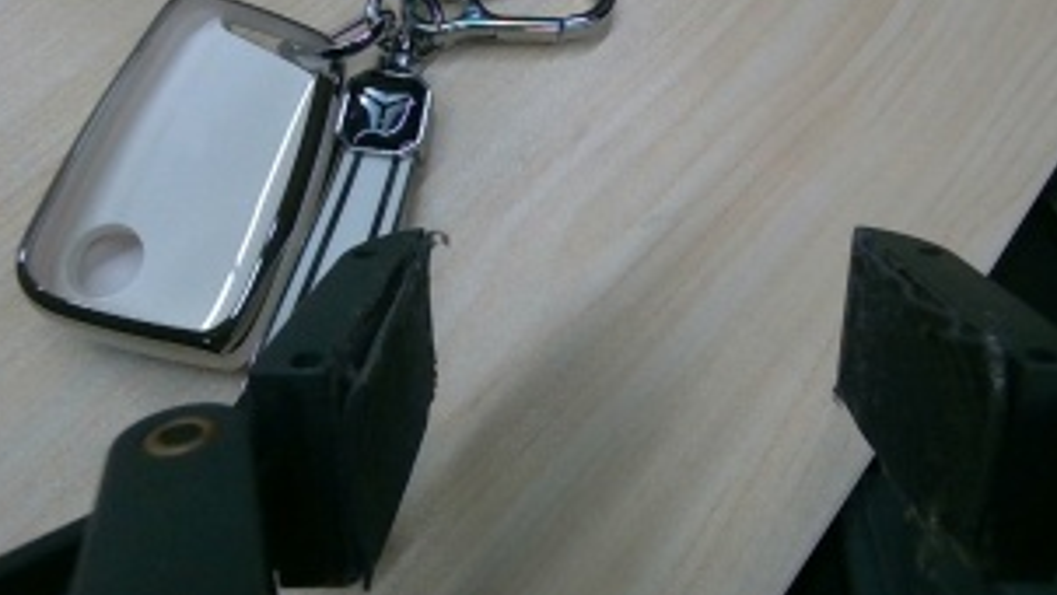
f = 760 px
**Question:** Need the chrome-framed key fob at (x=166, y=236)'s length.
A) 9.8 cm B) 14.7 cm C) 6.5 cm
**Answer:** C

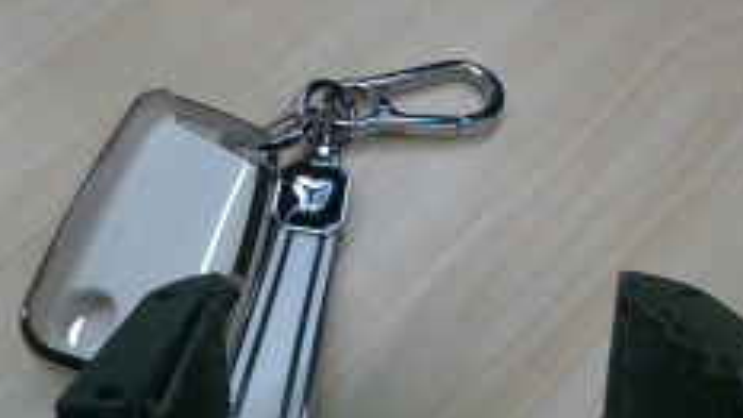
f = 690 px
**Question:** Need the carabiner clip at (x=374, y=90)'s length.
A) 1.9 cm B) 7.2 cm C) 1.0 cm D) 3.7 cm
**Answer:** D

